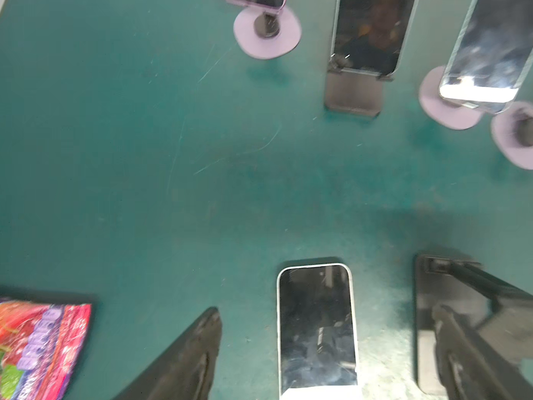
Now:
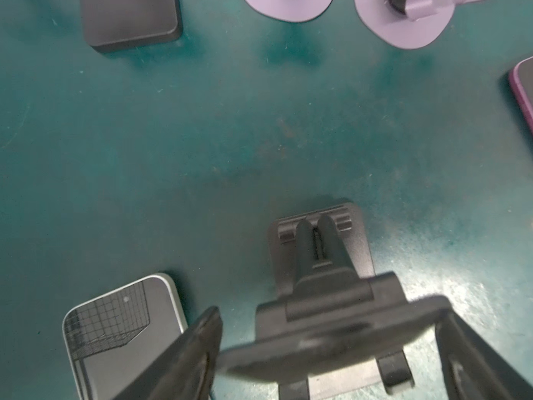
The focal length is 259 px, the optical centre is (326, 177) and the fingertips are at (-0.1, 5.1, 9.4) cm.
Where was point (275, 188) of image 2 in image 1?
[423, 232]
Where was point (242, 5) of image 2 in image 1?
[418, 108]
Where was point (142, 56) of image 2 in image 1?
[351, 120]
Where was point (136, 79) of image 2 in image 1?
[345, 133]
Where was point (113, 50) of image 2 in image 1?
[335, 111]
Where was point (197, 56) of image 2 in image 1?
[384, 131]
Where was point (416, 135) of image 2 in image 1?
[522, 228]
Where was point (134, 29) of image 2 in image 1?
[353, 104]
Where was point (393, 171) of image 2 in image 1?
[503, 248]
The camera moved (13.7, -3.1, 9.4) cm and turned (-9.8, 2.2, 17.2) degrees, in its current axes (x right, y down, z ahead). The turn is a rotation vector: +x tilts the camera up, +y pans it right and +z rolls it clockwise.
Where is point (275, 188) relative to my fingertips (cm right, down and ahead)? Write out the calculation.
In image 1: (423, 232)
Lens distortion: small
With the camera's turn undone = (423, 232) rotated by (9.8, -2.2, -17.2) degrees = (416, 158)
Disparity in x = 416 - 275 = 141 px
Pixels from centre = 416 - 326 = 90 px
Depth = (focal length * move right - pixels from centre * move ahead) / disparity = (259 * 13.7 - 90 * 9.4) / 141 = (3548.3 - 846) / 141 = 2702.3 / 141 = 19.2 cm
Right of the camera = (x - centre x) * depth / focal length = (275 - 326) * 19.2 / 259 = -3.8 cm
Down from the camera = (y - centre y) * depth / focal length = (188 - 177) * 19.2 / 259 = 0.8 cm
From the fingertips = (right, down, depth) - fingertips = (-3.8, 0.8, 19.2) - (-0.1, 5.1, 9.4) = (-3.7, -4.3, 9.8) cm
Between the fingers? no
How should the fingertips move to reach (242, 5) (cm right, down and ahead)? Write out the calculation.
In image 1: (418, 108)
Lens distortion: small
With the camera's turn undone = (418, 108) rotated by (9.8, -2.2, -17.2) degrees = (381, 35)
Disparity in x = 381 - 242 = 139 px
Pixels from centre = 381 - 326 = 55 px
Depth = (focal length * move right - pixels from centre * move ahead) / disparity = (259 * 13.7 - 55 * 9.4) / 139 = (3548.3 - 517) / 139 = 3031.3 / 139 = 21.8 cm
Right of the camera: about -7.1 cm
Down from the camera: about -13.5 cm
From the fingertips = (right, down, depth) - fingertips = (-7.1, -13.5, 21.8) - (-0.1, 5.1, 9.4) = (-7.0, -18.6, 12.4) cm
Between the fingers? no
